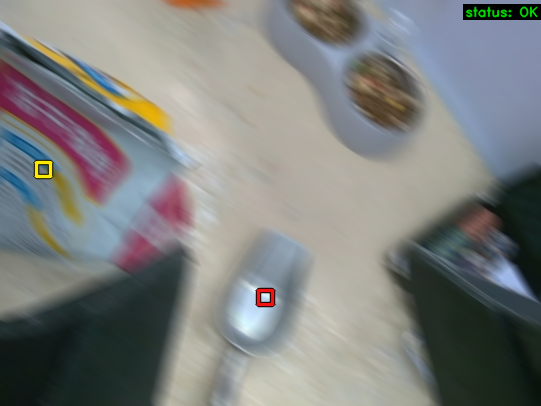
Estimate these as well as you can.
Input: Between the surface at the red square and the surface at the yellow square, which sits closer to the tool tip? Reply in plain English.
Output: closer: the surface at the yellow square
